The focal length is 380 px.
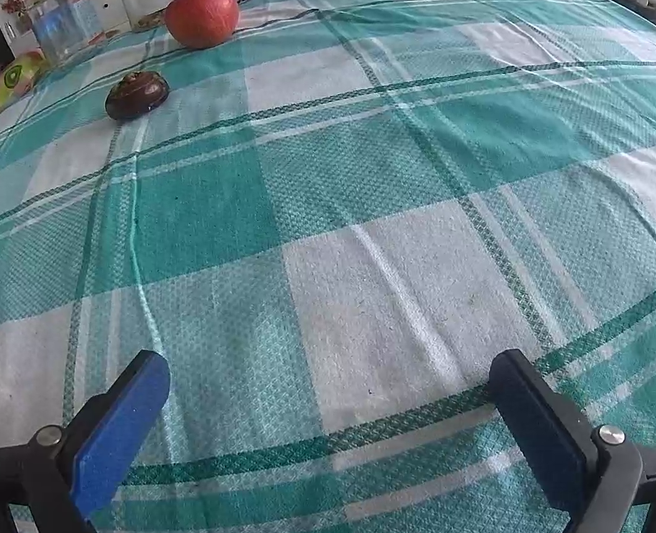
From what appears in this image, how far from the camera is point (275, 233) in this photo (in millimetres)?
154

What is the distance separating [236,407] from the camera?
11.3 cm

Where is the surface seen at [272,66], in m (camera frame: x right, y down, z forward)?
(-0.040, -0.142, 0.243)

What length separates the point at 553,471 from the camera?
0.07 meters

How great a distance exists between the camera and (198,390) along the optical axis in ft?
0.39

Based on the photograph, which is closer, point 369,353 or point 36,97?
point 369,353

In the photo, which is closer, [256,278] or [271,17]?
[256,278]

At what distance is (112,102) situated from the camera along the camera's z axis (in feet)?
0.72

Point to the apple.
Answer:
(202, 15)

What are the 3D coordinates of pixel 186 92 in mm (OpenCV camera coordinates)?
(-102, -125, 241)

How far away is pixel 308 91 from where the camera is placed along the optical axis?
21.4 cm

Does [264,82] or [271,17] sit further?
[271,17]

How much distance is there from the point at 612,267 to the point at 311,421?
12.9cm

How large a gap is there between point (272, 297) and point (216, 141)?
0.357 feet

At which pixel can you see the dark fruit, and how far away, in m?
(136,94), 0.217 m

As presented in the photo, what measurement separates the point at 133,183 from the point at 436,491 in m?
0.20

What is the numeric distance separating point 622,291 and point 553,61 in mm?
196

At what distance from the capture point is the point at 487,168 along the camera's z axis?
0.16 metres

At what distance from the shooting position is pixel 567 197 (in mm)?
146
